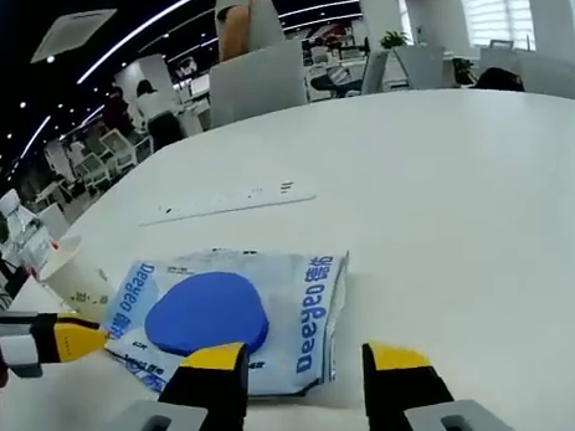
| deeper object, the point at 266,374 vs the point at 446,249 | the point at 446,249 |
| shallower of the point at 209,311 and the point at 103,309 | the point at 209,311 |
| farther of the point at 401,257 and the point at 471,129 | the point at 471,129 |
